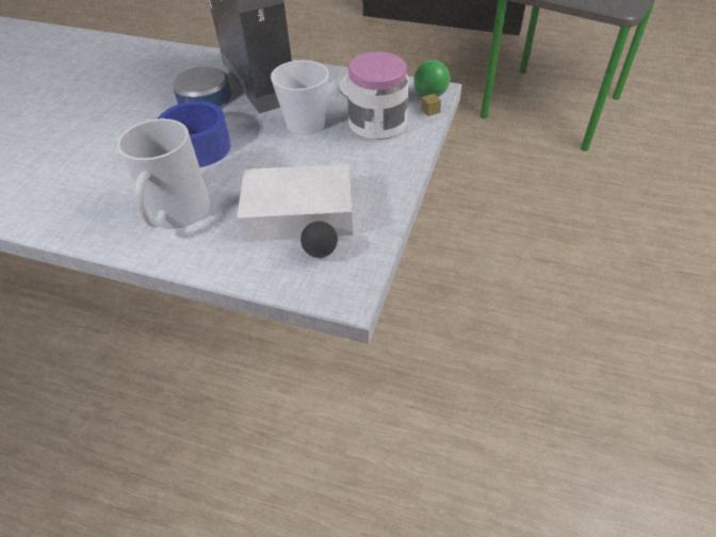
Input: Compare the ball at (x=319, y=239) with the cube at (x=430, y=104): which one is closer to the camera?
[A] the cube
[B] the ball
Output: B
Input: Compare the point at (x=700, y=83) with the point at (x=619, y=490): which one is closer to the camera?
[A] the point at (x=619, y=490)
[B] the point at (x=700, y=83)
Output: A
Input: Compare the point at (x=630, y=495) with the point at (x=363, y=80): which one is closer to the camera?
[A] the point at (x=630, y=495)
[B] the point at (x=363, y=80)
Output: B
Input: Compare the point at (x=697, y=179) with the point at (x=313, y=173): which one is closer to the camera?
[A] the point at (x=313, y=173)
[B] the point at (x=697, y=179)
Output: A
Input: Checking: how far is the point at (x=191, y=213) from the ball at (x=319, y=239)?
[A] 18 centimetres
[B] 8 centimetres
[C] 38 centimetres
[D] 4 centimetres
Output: A
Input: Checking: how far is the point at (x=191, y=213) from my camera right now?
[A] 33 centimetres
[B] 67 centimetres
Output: B
